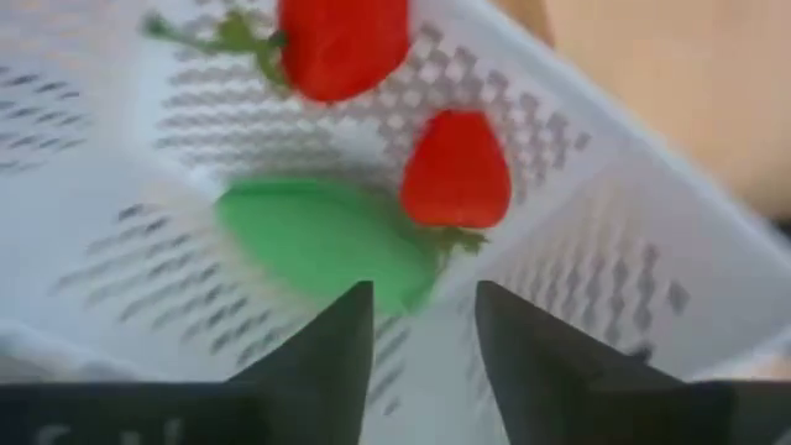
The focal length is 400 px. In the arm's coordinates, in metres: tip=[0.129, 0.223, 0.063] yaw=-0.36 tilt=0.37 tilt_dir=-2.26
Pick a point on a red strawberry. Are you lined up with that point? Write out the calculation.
Red strawberry: at (457, 181)
Going straight down, the gripper lands at: (437, 204)
Error right in the image ≈ 0.006 m
Error up in the image ≈ 0.009 m
Image right, in the arm's axes = (cos(yaw), sin(yaw)) = (cos(-0.36), sin(-0.36)) = (0.936, -0.352)
Image up, in the arm's axes = (-sin(yaw), cos(yaw)) = (0.352, 0.936)
Move = error right * image right + error up * image up = 0.006 * (0.936, -0.352) + 0.009 * (0.352, 0.936) = (0.009, 0.006) m
Goal = tip + move = (0.129, 0.223) + (0.009, 0.006) = (0.138, 0.229) m
Length of the move = sqrt(0.009^2 + 0.006^2) = 0.011 m
Lined up (within 0.02 m)? 0.011 < 0.02, so yes
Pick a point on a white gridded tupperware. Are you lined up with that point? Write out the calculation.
White gridded tupperware: at (139, 119)
Going straight down, the gripper lands at: (437, 204)
Error right in the image ≈ -0.124 m
Error up in the image ≈ 0.012 m
Image right, in the arm's axes = (cos(yaw), sin(yaw)) = (cos(-0.36), sin(-0.36)) = (0.936, -0.352)
Image up, in the arm's axes = (-sin(yaw), cos(yaw)) = (0.352, 0.936)
Move = error right * image right + error up * image up = -0.124 * (0.936, -0.352) + 0.012 * (0.352, 0.936) = (-0.112, 0.055) m
Goal = tip + move = (0.129, 0.223) + (-0.112, 0.055) = (0.017, 0.278) m
Length of the move = sqrt((-0.112)^2 + 0.055^2) = 0.125 m
Lined up (within 0.02 m)? 0.125 >= 0.02, so no
